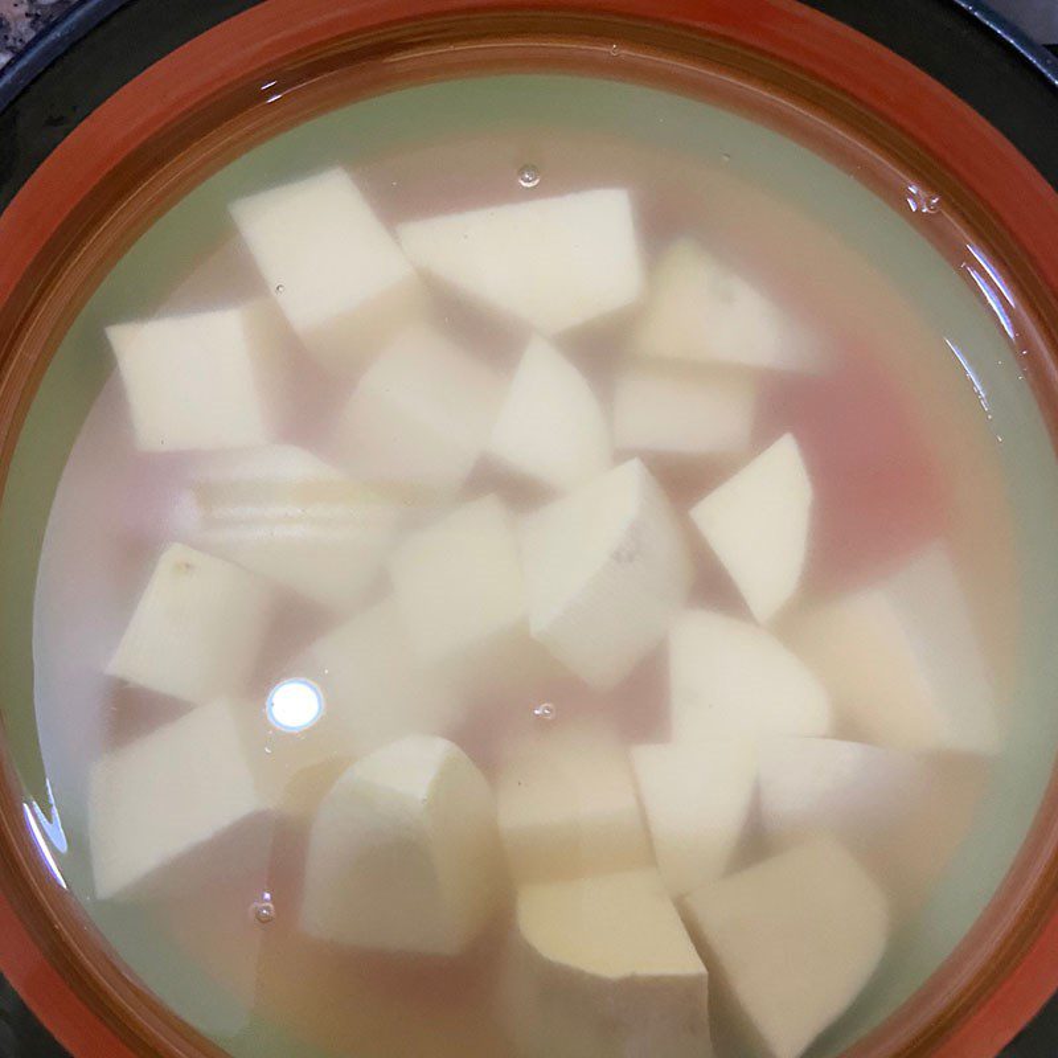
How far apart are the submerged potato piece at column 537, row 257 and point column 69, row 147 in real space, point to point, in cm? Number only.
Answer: 8.6
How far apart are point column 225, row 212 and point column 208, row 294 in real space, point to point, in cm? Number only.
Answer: 1.6
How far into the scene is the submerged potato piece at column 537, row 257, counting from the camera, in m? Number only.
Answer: 0.310
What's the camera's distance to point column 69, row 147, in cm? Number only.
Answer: 28.9
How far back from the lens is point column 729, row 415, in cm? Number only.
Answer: 30.8
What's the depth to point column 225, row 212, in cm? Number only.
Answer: 31.0
